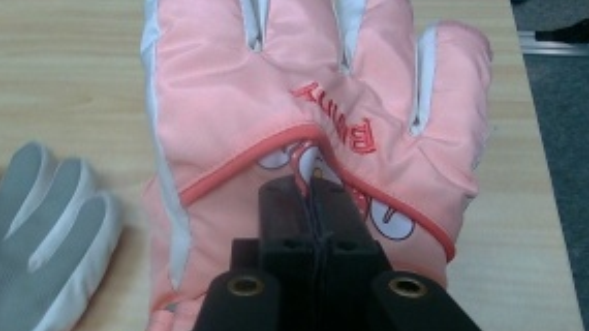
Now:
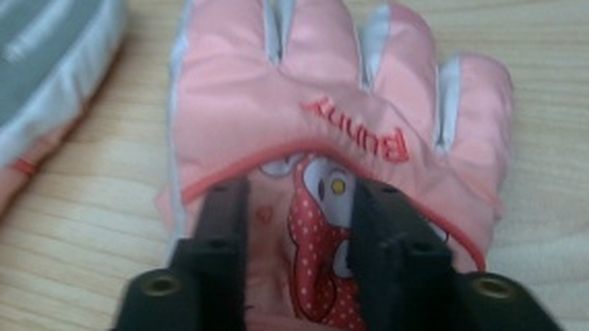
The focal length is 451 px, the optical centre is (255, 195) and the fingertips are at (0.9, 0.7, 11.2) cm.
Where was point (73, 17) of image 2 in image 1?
[81, 230]
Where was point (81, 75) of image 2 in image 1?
[88, 278]
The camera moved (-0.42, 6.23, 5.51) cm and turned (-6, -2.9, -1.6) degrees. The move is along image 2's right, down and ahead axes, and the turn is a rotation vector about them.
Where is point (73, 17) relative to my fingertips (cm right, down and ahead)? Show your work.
Match in image 1: (81, 230)
Lens distortion: small
With the camera's turn undone = (81, 230) rotated by (6, 2.9, 1.6) degrees = (107, 178)
Parallax in y = 178 - 17 = 161 px
Pixels from centre = 178 - 195 = -17 px
Depth = (focal length * move down - pixels from centre * move ahead) / parallax = (451 * 6.23 - (-17) * 5.51) / 161 = (2809.73 - (-93.67)) / 161 = 2903.4 / 161 = 18.0 cm
Right of the camera = (x - centre x) * depth / focal length = (73 - 255) * 18.0 / 451 = -7.3 cm
Down from the camera = (y - centre y) * depth / focal length = (17 - 195) * 18.0 / 451 = -7.1 cm
From the fingertips = (right, down, depth) - fingertips = (-7.3, -7.1, 18.0) - (0.9, 0.7, 11.2) = (-8.2, -7.8, 6.8) cm
Would closing now pinch that exact spot? no
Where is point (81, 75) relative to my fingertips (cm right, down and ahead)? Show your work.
Match in image 1: (88, 278)
Lens distortion: small
With the camera's turn undone = (88, 278) rotated by (6, 2.9, 1.6) degrees = (114, 225)
Parallax in y = 225 - 75 = 150 px
Pixels from centre = 225 - 195 = 30 px
Depth = (focal length * move down - pixels from centre * move ahead) / parallax = (451 * 6.23 - 30 * 5.51) / 150 = (2809.73 - 165.3) / 150 = 2644.43 / 150 = 17.6 cm
Right of the camera = (x - centre x) * depth / focal length = (81 - 255) * 17.6 / 451 = -6.8 cm
Down from the camera = (y - centre y) * depth / focal length = (75 - 195) * 17.6 / 451 = -4.7 cm
From the fingertips = (right, down, depth) - fingertips = (-6.8, -4.7, 17.6) - (0.9, 0.7, 11.2) = (-7.7, -5.4, 6.4) cm
Would closing now pinch that exact spot? no
